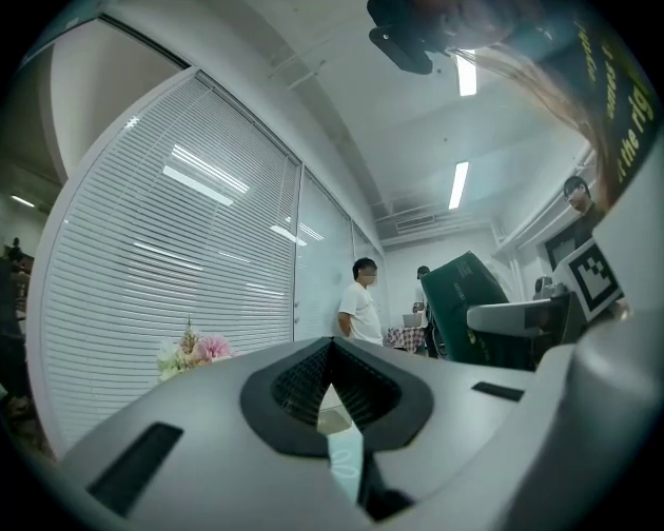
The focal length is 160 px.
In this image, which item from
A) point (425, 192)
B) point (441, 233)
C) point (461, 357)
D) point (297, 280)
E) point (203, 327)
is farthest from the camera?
point (441, 233)

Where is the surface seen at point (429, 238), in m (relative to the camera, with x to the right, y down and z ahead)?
(2.620, -0.711, 3.847)

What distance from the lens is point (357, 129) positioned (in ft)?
5.779

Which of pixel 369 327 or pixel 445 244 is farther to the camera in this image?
pixel 445 244

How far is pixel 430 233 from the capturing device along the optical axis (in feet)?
11.682

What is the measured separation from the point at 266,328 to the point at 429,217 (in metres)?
3.953

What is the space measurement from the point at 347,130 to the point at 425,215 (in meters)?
2.584

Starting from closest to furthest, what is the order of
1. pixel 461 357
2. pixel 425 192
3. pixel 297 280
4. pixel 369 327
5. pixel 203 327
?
pixel 461 357
pixel 203 327
pixel 297 280
pixel 369 327
pixel 425 192

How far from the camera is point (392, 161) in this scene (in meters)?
2.293

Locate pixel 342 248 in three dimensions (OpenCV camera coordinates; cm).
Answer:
(11.2, -19.5, 175.6)

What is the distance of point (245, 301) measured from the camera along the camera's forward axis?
26.73 inches

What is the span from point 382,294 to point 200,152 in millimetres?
3466

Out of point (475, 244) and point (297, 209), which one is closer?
point (297, 209)

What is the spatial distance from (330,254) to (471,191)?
367.3 centimetres

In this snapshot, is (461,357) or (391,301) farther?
(391,301)

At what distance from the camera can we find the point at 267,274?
2.696 feet

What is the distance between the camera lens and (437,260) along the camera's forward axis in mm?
3618

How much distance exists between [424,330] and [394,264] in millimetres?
2003

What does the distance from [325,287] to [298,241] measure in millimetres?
441

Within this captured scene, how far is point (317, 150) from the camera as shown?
1.595 meters

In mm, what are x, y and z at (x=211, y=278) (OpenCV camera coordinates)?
(-491, 57, 554)

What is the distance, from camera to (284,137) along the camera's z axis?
1.062m

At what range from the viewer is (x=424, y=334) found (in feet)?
8.107
